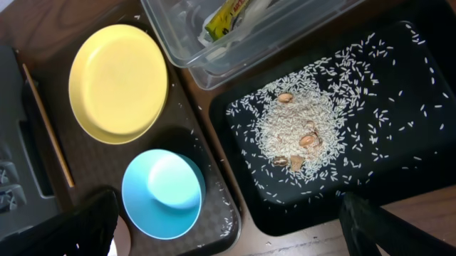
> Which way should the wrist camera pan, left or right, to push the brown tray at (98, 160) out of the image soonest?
right
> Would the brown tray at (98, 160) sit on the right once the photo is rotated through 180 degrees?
yes
